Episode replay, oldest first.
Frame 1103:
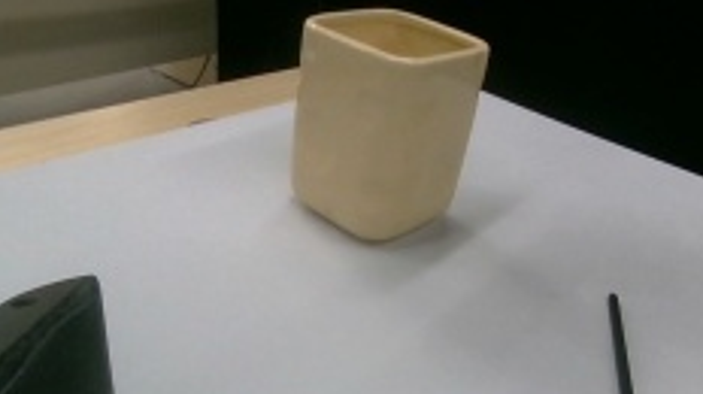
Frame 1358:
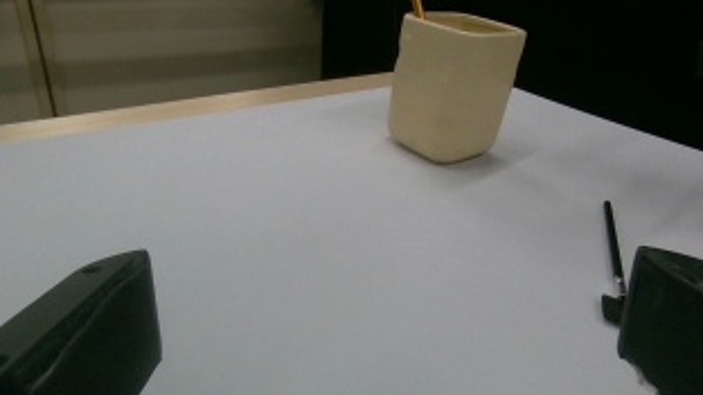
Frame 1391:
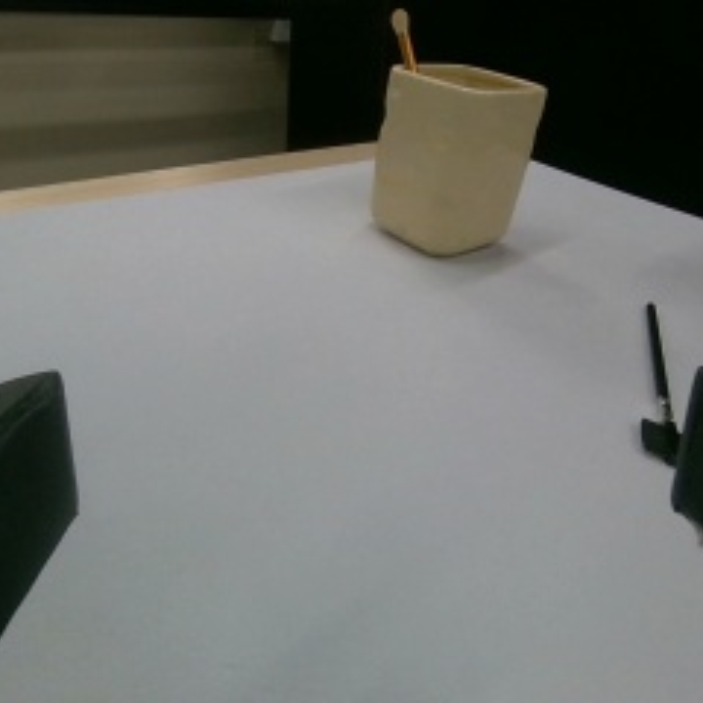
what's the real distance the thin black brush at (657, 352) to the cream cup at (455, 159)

0.163 m

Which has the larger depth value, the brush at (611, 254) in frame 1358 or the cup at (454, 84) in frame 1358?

the cup

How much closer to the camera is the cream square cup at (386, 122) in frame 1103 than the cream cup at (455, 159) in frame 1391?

0.060 m

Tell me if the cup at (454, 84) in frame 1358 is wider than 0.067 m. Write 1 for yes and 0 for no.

1

